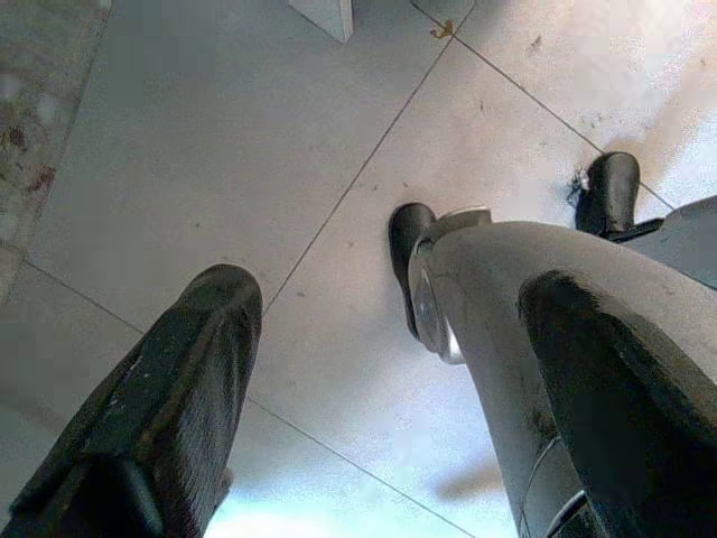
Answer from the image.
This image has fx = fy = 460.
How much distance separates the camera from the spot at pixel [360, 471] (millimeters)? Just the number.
695
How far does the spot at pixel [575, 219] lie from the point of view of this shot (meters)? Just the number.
0.603
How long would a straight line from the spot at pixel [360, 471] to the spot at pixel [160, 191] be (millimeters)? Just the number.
495
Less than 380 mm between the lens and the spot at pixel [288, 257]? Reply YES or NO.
NO
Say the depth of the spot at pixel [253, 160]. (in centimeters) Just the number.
58.9
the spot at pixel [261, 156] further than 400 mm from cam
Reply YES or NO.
YES
